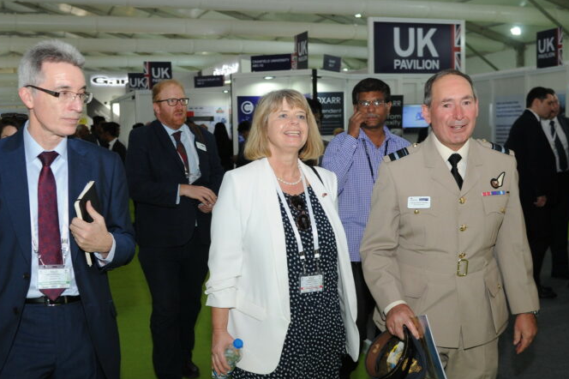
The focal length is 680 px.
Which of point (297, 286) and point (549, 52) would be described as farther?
point (549, 52)

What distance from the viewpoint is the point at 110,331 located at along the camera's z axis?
6.69 ft

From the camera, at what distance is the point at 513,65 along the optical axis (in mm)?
21413

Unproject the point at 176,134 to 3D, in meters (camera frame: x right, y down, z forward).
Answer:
(-0.60, -0.31, 3.80)

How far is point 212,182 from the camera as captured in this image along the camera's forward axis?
160 inches

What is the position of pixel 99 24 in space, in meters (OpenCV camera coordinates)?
(-5.15, -4.60, 18.79)

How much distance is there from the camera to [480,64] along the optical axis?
22650mm

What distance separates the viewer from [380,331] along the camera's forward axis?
96.0 inches

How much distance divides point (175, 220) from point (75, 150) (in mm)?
1632

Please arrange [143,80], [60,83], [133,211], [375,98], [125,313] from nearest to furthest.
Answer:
[60,83], [375,98], [125,313], [133,211], [143,80]

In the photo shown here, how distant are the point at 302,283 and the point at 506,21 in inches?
646

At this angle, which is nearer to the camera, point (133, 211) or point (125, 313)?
point (125, 313)

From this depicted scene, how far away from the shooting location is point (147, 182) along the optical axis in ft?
12.0

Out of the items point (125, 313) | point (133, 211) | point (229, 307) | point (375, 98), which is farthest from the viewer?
point (133, 211)

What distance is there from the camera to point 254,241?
2302 mm

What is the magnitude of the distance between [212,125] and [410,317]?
617 inches

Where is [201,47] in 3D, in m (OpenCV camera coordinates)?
(-2.74, -4.69, 22.47)

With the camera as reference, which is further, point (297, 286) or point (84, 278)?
point (297, 286)

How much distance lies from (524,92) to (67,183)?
1035 centimetres

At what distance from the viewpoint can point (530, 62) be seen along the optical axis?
20722mm

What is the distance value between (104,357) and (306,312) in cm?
70

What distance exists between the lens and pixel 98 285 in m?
2.00

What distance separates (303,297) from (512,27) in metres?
18.3
